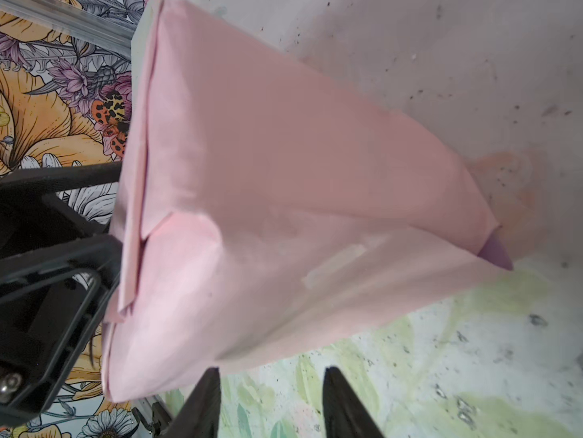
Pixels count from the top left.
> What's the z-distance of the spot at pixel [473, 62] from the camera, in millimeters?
The camera is 136 millimeters from the spot at pixel [473, 62].
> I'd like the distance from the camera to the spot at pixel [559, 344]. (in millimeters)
113 millimeters from the camera.
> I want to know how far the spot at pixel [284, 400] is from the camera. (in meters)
About 0.225 meters from the camera.
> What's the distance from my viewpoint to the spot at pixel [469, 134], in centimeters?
Looks like 13.6 centimeters.
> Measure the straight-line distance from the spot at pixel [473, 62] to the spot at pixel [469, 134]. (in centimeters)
3.1 centimeters
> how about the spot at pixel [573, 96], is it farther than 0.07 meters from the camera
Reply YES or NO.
YES
